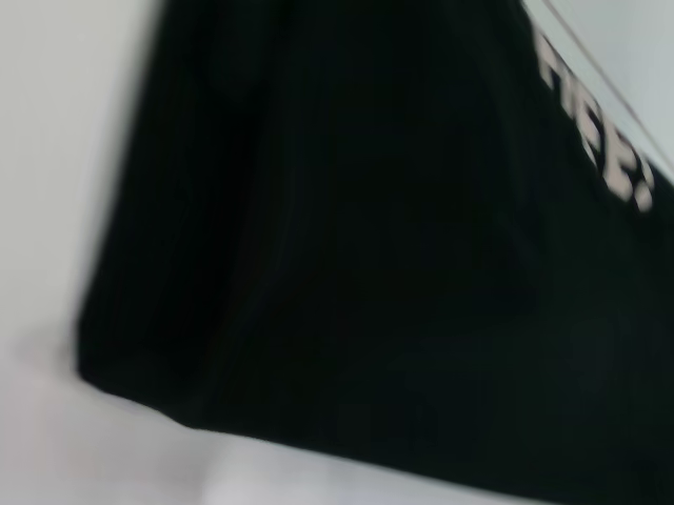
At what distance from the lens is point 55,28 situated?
0.177 meters

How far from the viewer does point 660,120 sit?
55.9 centimetres

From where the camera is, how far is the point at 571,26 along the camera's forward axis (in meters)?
0.427

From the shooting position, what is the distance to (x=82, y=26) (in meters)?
0.181

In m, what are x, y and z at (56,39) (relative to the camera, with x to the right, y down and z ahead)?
(-0.075, -0.059, 0.177)

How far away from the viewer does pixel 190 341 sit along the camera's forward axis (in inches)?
8.54

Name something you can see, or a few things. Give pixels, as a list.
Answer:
- black shirt [369,264]

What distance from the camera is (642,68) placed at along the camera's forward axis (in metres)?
0.534

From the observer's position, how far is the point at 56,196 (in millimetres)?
180

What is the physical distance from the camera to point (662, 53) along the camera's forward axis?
1.901 feet

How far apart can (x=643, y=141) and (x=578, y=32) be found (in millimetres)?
130

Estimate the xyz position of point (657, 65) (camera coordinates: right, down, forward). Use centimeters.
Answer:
(28.6, -16.6, 56.5)
